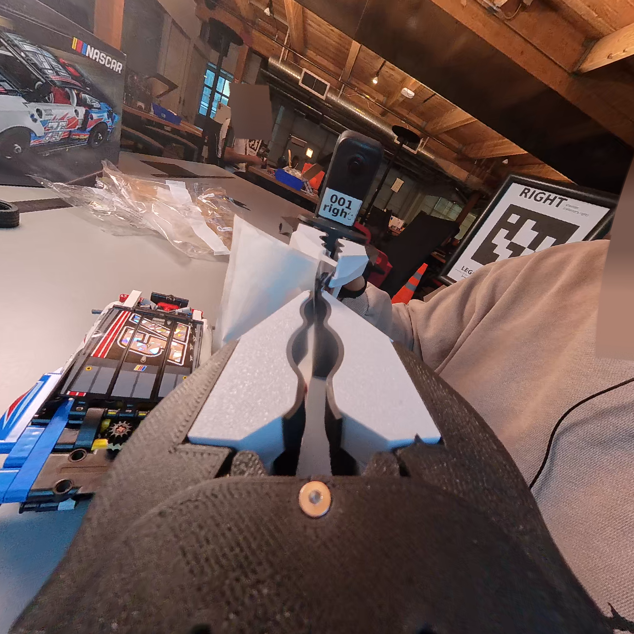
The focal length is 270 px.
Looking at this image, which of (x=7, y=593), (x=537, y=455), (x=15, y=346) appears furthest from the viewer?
(x=15, y=346)

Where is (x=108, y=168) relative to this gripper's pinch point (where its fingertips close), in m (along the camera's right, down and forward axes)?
(-0.393, -0.266, 0.348)

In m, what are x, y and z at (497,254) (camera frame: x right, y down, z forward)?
(0.455, -0.158, 0.669)

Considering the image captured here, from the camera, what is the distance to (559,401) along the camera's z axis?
0.21 m

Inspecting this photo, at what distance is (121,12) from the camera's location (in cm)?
279.6

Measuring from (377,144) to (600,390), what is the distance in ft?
0.86

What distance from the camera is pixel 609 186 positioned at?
3.82 metres

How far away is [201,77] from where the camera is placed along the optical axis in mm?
4705

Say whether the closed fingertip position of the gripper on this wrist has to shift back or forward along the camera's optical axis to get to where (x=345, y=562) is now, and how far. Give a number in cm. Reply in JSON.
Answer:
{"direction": "back", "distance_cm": 11.0}

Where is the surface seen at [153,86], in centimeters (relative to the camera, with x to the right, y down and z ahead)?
(-163.2, -230.2, 265.9)

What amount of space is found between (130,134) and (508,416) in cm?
114.4

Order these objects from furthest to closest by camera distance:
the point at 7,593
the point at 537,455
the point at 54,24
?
the point at 54,24, the point at 537,455, the point at 7,593

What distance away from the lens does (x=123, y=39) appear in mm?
3515

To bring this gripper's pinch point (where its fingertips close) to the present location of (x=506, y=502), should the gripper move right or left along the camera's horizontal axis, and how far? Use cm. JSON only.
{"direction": "right", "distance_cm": 3.8}

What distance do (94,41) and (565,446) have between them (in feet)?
2.76

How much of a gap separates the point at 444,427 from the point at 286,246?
0.365 feet

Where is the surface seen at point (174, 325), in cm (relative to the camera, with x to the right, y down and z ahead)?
(-12.4, 0.8, 23.1)

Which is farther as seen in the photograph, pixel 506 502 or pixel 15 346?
pixel 15 346

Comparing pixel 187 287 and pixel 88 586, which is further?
pixel 187 287

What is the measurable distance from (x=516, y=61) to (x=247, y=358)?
185.83 inches

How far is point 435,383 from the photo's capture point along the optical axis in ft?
0.26

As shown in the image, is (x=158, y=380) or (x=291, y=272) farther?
(x=158, y=380)

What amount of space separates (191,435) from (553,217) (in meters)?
0.81

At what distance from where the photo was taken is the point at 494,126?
3.71 m

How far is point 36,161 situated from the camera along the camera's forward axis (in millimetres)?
460

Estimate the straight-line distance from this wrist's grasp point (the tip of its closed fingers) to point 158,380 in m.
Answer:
0.13

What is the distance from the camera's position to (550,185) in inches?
23.44
